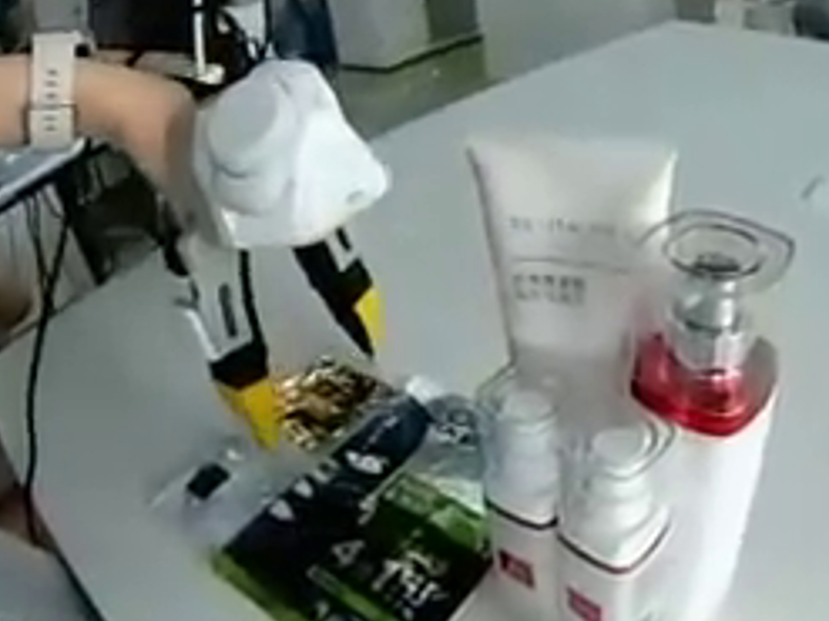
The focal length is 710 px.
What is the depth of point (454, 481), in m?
0.336
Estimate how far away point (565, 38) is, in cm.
275.6
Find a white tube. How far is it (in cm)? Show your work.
Location: (572, 203)
Edges: (570, 139), (570, 401)
Span in pixels = 401 - 139 = 262 px
True span: about 7.7 cm
Distance = focal length * true span / span in pixels = 710 * 7.7 / 262 = 20.9 cm
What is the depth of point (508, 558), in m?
0.239
